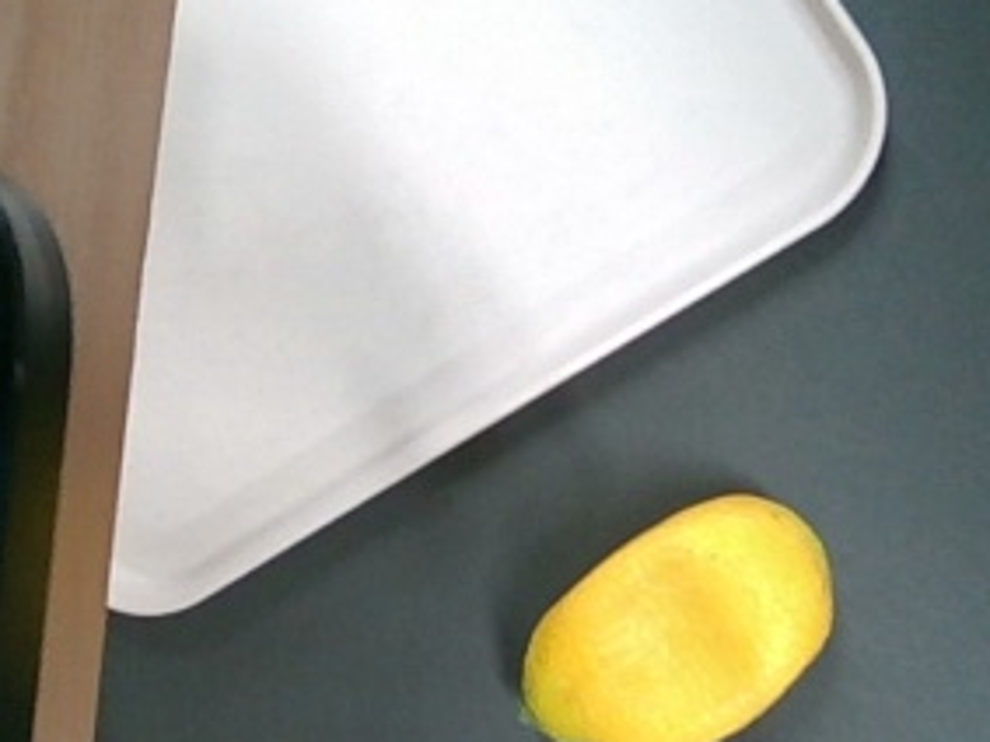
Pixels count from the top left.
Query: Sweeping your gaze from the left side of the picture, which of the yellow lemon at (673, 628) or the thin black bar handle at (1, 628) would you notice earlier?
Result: the thin black bar handle
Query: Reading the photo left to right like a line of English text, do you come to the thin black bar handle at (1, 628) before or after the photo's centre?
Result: before
